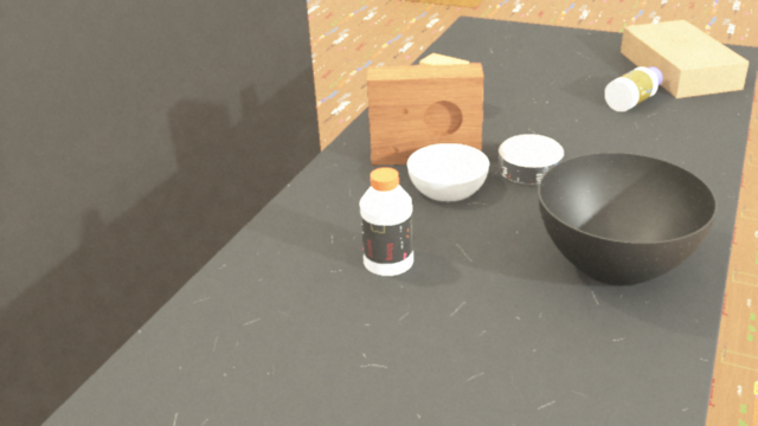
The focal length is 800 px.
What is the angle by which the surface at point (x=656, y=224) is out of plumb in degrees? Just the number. 38
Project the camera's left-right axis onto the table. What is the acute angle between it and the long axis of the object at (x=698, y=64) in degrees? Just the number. 79
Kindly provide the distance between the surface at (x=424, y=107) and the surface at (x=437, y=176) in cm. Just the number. 9.5
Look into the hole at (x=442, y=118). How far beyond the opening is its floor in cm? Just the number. 1.3
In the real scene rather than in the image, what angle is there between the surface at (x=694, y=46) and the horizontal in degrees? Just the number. 0
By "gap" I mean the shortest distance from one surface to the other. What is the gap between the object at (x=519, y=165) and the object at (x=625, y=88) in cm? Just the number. 19.3
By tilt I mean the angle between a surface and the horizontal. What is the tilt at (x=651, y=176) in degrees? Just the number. 75
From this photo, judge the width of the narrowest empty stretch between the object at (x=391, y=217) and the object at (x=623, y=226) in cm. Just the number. 13.9
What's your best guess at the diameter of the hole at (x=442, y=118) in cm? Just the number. 5.3
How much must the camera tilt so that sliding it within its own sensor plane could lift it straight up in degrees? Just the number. 33
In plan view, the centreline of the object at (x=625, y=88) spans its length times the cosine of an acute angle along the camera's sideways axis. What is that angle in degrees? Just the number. 43
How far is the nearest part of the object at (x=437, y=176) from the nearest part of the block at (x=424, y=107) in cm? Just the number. 1.2
